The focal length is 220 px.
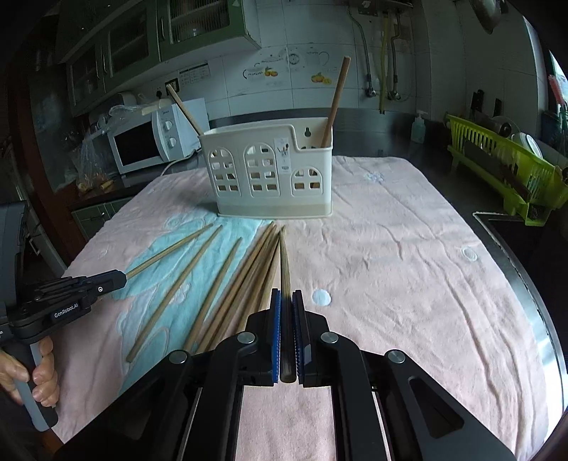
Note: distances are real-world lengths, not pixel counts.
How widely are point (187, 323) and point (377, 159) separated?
582 mm

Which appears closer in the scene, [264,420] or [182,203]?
[264,420]

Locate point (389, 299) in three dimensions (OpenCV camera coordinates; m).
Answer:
(0.112, 0.062, 0.206)

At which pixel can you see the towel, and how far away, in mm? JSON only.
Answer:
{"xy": [408, 283], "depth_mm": 217}

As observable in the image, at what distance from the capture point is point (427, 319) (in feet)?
0.580

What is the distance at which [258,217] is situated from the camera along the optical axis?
34.8 cm

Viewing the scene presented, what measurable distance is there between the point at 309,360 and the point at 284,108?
114.2 centimetres

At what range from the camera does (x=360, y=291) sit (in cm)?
22.0

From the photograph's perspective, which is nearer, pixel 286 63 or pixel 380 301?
pixel 380 301

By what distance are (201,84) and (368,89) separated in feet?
2.820

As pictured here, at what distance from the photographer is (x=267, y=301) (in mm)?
222

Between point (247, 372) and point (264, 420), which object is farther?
point (264, 420)

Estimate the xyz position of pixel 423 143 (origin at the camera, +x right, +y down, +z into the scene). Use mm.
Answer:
(656, -459, 797)

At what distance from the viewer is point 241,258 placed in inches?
11.05

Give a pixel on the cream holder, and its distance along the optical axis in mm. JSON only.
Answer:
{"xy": [269, 177], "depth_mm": 304}

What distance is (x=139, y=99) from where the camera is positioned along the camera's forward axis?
32.45 inches

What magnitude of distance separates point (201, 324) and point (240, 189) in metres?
0.207

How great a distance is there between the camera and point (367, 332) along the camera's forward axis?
18.0 centimetres

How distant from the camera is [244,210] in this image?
0.348 metres
